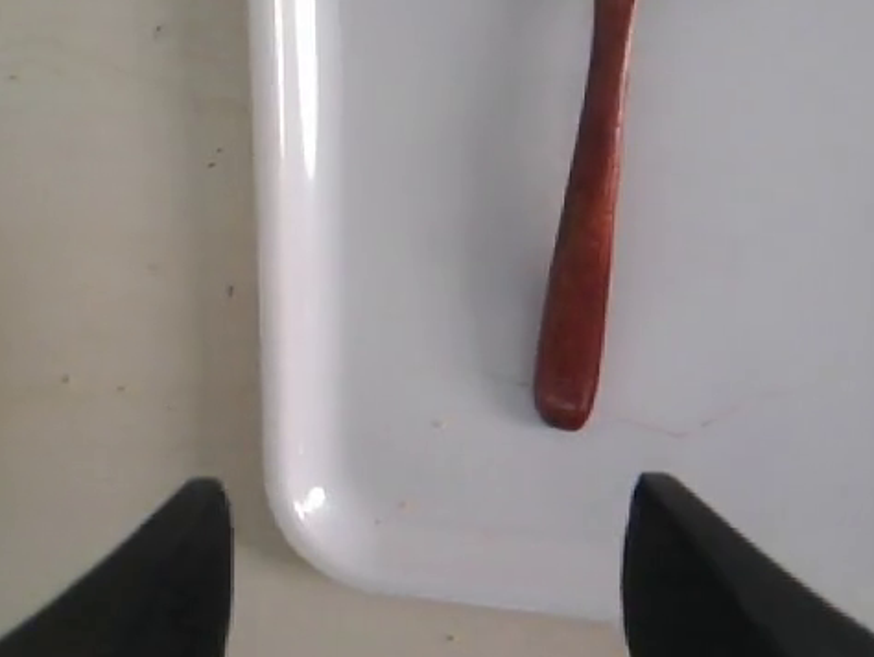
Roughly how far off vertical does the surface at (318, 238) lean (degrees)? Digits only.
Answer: 70
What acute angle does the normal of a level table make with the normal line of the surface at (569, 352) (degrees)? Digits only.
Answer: 2
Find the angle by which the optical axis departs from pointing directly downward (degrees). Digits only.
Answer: 16
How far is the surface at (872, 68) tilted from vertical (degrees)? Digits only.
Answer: 90
